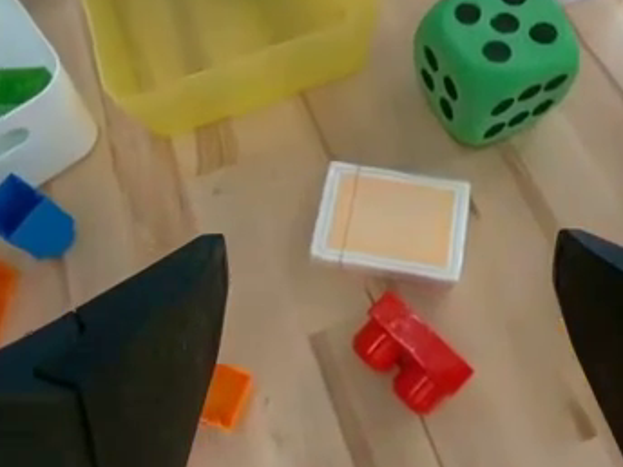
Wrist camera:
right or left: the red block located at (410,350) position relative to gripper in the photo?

Right

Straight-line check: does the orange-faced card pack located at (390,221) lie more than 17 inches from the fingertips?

No

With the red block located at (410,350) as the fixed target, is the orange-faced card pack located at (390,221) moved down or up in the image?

Down

